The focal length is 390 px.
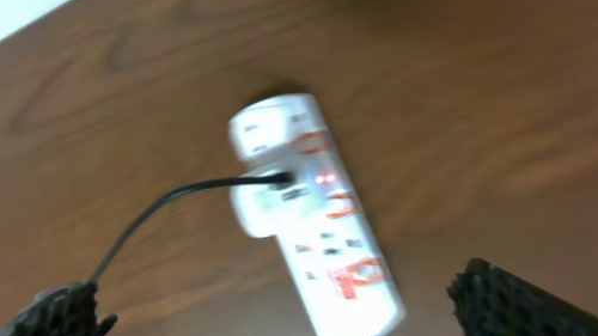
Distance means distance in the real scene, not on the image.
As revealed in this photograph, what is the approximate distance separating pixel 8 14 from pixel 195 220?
1.023 feet

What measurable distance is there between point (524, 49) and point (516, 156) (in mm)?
85

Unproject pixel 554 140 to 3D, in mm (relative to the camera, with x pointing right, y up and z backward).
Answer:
(192, 21, -310)

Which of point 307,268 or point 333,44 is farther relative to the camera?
point 333,44

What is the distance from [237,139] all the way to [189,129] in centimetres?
6.6

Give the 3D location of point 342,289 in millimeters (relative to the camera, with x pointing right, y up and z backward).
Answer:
(32, -93, -300)

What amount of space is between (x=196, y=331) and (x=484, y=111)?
0.308 meters

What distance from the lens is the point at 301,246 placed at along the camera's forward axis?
0.309 metres

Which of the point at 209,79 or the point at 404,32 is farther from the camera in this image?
the point at 209,79

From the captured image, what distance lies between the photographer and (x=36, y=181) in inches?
15.30

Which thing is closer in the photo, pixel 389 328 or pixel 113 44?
pixel 389 328

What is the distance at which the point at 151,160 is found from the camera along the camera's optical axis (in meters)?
0.367

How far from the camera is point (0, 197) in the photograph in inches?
15.53

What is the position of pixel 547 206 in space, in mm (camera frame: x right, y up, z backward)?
(185, -29, -307)

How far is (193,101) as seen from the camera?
1.199 feet

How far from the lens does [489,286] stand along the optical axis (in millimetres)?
83

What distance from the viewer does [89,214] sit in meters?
0.373

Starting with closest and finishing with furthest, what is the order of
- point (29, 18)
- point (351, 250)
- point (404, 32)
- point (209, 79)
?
point (351, 250) < point (404, 32) < point (209, 79) < point (29, 18)

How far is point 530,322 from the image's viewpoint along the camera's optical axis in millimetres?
72

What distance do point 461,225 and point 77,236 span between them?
0.356m

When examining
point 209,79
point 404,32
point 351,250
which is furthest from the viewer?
point 209,79

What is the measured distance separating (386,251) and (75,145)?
322mm

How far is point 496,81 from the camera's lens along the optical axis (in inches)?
12.64
